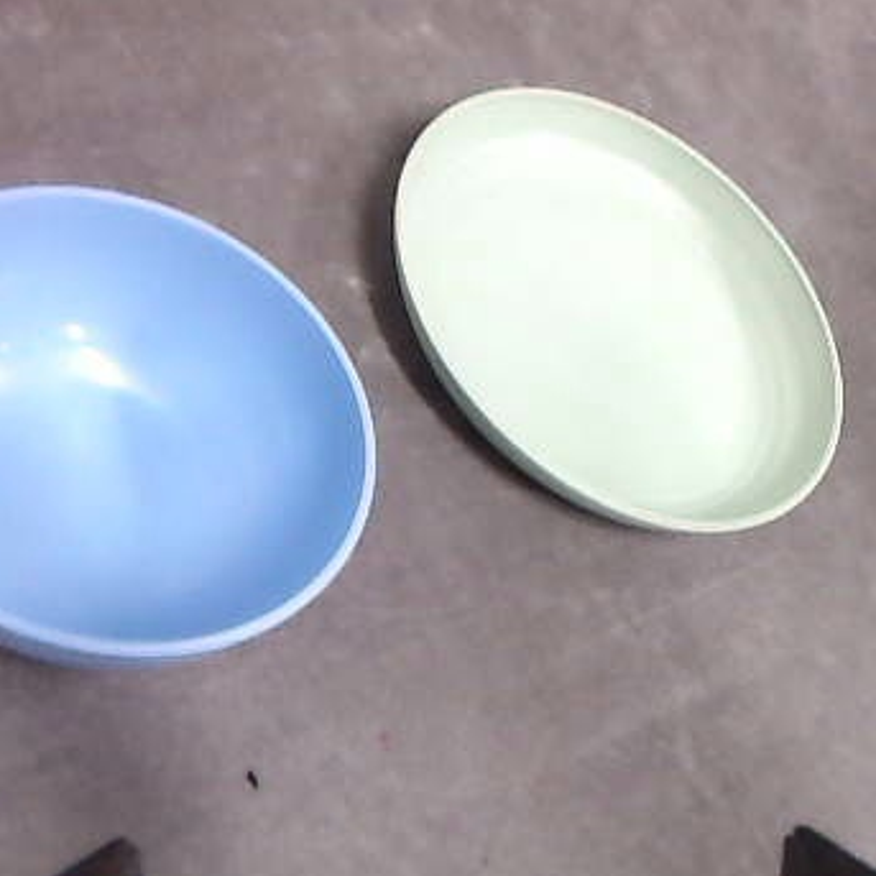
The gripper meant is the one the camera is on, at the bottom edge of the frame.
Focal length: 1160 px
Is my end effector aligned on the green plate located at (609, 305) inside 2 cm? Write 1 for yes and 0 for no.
0

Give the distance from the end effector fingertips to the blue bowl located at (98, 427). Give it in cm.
25.5

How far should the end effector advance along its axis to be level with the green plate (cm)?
37.9

